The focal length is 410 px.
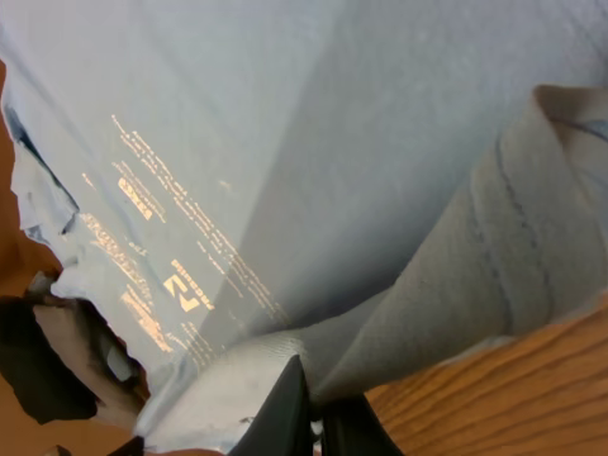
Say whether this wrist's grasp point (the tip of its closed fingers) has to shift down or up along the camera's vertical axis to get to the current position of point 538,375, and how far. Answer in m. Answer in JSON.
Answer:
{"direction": "down", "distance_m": 0.033}

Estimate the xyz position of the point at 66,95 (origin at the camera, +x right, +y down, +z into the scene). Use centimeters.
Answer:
(-19.3, -10.8, 33.7)

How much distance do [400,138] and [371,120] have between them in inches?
0.58

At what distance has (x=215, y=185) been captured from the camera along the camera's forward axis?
269 millimetres

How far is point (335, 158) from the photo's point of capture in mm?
195

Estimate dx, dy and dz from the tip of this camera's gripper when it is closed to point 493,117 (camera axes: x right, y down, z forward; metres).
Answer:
(0.064, -0.073, 0.046)

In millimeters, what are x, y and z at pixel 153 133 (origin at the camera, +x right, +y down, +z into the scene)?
(-103, -65, 284)

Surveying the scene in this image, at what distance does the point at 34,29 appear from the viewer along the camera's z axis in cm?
31.3

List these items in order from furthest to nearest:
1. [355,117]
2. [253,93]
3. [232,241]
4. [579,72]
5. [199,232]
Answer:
[199,232] > [232,241] > [253,93] > [355,117] > [579,72]

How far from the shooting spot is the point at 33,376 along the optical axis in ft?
2.16

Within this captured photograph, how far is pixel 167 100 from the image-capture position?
0.834ft

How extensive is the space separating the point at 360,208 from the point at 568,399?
0.13 m

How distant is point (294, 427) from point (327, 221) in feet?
0.54

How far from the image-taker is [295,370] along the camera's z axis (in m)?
0.08

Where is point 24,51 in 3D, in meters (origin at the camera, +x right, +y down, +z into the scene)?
(-0.231, -0.146, 0.342)

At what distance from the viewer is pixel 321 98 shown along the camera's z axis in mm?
182

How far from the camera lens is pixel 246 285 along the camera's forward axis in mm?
313

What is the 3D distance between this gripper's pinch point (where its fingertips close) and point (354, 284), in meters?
0.14

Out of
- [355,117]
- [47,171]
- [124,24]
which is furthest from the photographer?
[47,171]

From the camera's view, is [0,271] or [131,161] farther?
[0,271]

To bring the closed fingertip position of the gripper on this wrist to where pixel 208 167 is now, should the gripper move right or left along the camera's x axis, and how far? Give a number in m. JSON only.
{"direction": "left", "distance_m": 0.064}

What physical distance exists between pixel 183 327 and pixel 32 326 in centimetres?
34.8

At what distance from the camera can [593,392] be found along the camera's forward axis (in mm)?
171

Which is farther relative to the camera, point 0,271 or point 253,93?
point 0,271

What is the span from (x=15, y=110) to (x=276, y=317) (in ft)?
1.15

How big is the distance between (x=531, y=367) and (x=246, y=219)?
179 millimetres

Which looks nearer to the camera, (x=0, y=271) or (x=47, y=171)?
(x=47, y=171)
